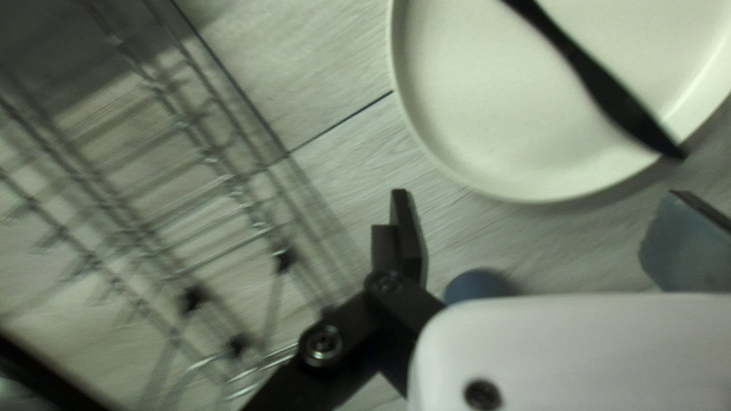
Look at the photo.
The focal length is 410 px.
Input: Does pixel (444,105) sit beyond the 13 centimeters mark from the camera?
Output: yes
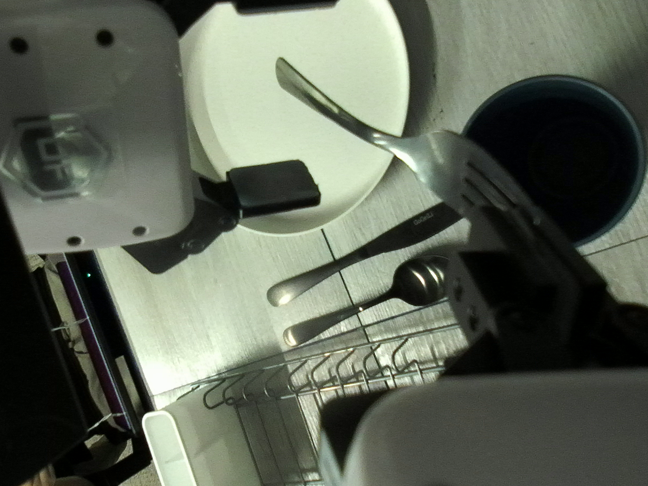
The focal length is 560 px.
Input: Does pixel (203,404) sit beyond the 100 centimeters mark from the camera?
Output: no
